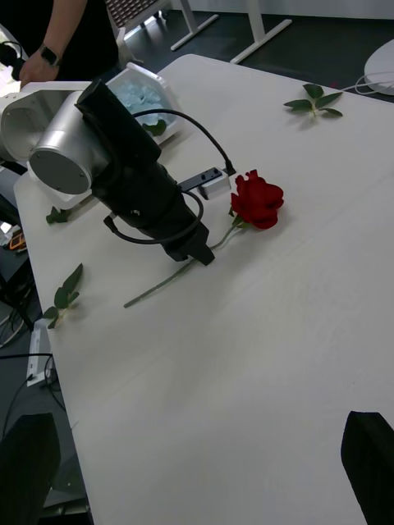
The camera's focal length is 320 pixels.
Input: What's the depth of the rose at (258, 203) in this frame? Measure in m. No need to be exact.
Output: About 0.48 meters.
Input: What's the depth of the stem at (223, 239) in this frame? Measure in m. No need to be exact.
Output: About 0.53 meters.
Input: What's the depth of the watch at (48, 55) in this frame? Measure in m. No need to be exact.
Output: About 1.00 meters.
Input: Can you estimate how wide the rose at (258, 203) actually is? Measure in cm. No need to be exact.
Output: Looks like 8 centimeters.
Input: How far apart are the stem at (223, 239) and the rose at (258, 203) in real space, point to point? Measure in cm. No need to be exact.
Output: Roughly 8 centimeters in a straight line.
